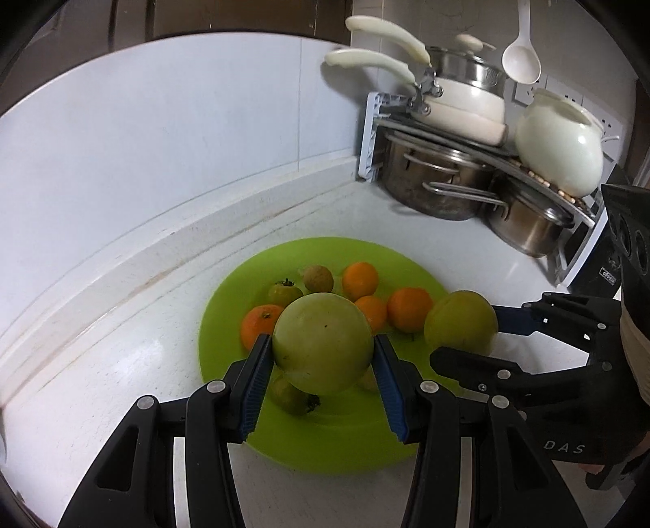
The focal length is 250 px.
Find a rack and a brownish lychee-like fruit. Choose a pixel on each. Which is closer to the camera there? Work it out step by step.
Rack: pixel (369, 133), depth: about 35.2 cm
Brownish lychee-like fruit: pixel (319, 278), depth: about 21.7 cm
Compare the depths: 21.7 < 35.2
Closer to the camera: brownish lychee-like fruit
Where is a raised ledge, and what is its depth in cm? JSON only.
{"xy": [122, 263], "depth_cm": 19.5}
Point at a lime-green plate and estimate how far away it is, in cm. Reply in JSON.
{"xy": [227, 321], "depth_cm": 18.9}
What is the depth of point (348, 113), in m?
0.345
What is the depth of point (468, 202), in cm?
32.8
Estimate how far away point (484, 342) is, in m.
0.119
